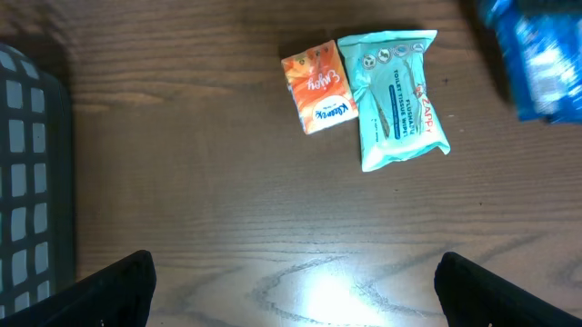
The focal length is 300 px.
A grasp on the orange packet requires a jaw opening of about 50 millimeters.
The overall length of the orange packet works out to 73 millimeters.
The blue Oreo pack at (536, 25) sits 221 millimeters from the camera.
The teal pack at (401, 130) lies at roughly 258 millimeters from the camera.
